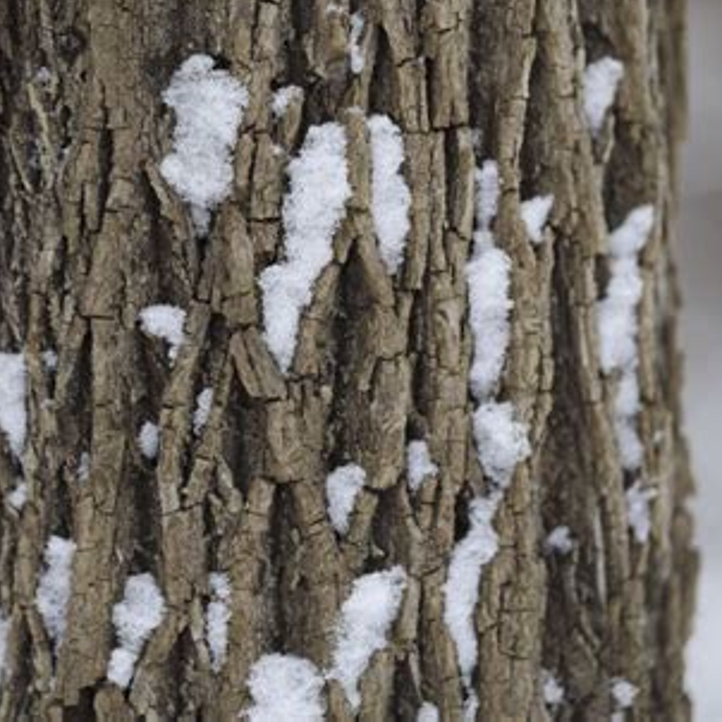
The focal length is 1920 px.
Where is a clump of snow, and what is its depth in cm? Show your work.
Position in the image: (625, 328)
Edge pixels: (622, 464), (632, 209)
Apparent size = √((632 - 622)² + (464 - 209)²) = 255 px
Physical size ≈ 9.7 cm
Distance from the camera = focal length · physical size / apparent size = 1920 · 9.7 / 255 = 73.0 cm
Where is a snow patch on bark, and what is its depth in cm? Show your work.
Position in the image: (304, 235)
Edge pixels: (280, 369), (333, 123)
Apparent size = √((333 - 280)² + (369 - 123)²) = 252 px
Physical size ≈ 8.7 cm
Distance from the camera = focal length · physical size / apparent size = 1920 · 8.7 / 252 = 66.3 cm
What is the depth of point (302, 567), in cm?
66.9
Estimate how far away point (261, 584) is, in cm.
66.9
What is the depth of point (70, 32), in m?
0.67
